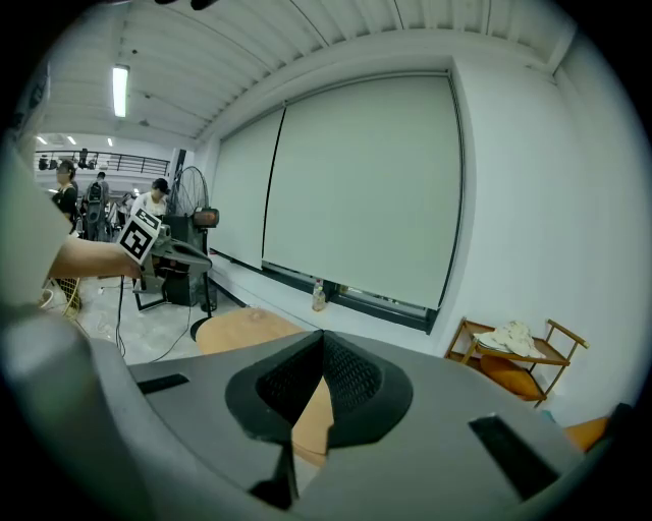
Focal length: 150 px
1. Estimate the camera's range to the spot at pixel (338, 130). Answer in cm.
111.7cm.
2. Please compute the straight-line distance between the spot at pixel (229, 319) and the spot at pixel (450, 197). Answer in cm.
160.7cm.
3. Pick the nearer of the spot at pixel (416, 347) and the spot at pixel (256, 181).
The spot at pixel (416, 347).
